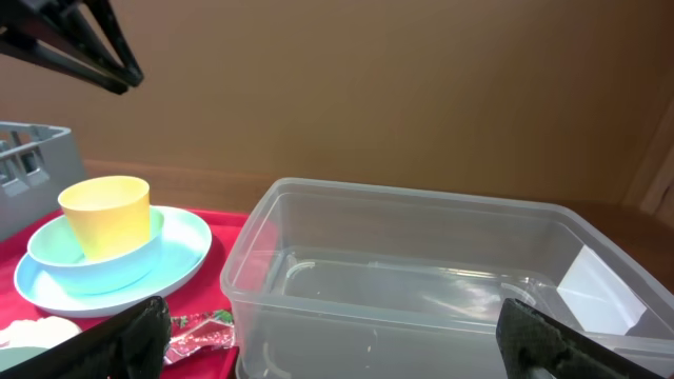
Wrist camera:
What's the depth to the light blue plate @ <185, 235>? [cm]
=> Maybe 41.9 cm.
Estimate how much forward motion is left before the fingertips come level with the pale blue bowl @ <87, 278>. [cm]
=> Roughly 16.8 cm ahead of the tips.
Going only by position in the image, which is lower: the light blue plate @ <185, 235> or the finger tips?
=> The finger tips are lower in the image.
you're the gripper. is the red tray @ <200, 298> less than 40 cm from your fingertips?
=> Yes
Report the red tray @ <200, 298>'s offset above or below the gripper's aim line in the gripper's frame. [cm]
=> In the end effector's frame, the vertical correction needed to align with the red tray @ <200, 298> is 16.8 cm down.
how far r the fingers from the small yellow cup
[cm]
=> About 35.4 cm straight-line.
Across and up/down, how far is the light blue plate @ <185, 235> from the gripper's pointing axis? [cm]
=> Go 18.4 cm to the left and 15.5 cm down.
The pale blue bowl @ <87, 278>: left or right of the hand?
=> I'm going with left.
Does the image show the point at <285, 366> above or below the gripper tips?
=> The point at <285, 366> appears below the gripper tips in the image.
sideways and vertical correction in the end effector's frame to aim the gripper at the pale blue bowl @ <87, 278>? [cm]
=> Aligning the claw with the pale blue bowl @ <87, 278> in the tool frame takes 22.1 cm to the left and 12.8 cm down.
